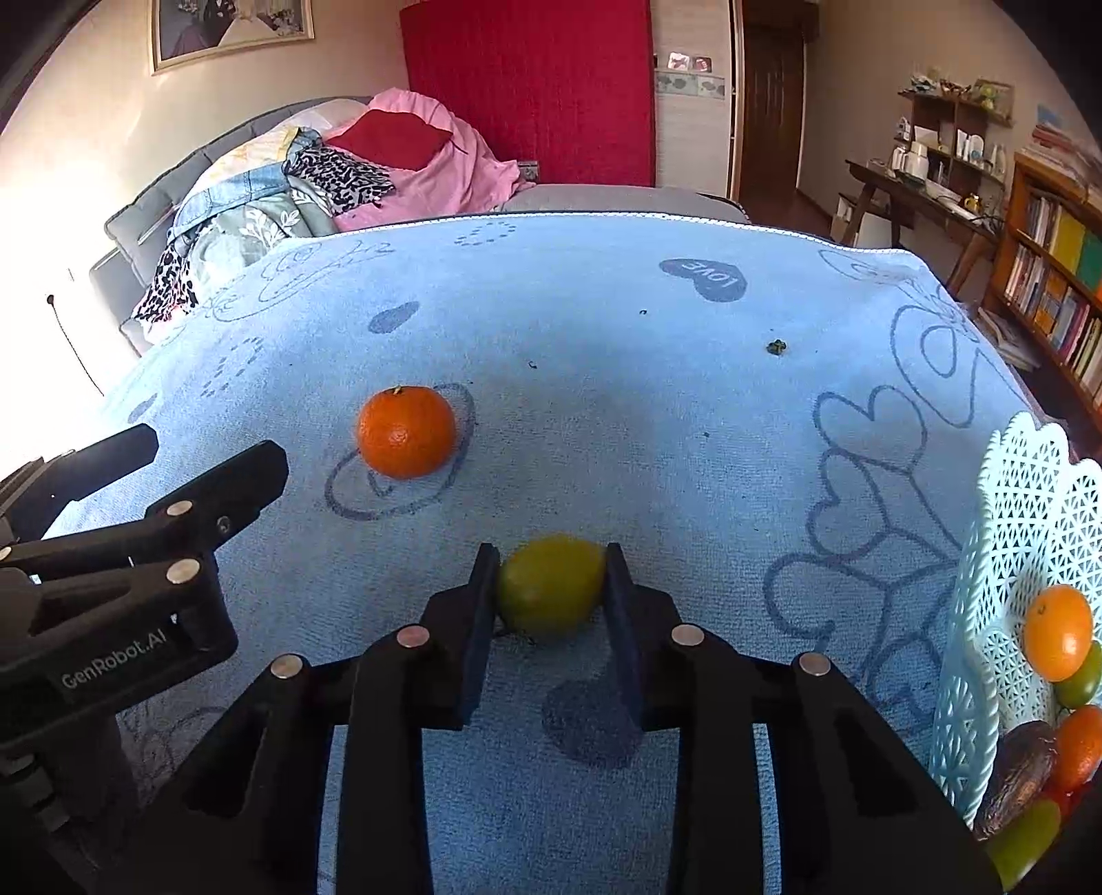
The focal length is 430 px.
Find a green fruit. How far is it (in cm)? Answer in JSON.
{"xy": [549, 585], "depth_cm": 10.0}
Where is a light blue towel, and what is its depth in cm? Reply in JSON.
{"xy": [797, 498], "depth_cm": 14.1}
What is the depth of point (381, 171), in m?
1.111
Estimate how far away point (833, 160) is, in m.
2.542
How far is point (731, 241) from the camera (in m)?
0.319
